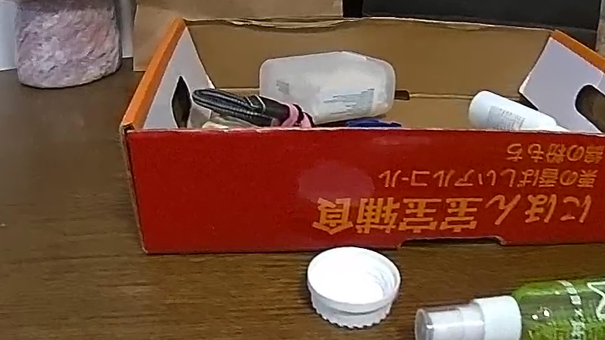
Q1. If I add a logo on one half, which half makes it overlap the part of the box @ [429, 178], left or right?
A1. right

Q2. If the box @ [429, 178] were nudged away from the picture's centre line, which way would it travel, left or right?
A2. right

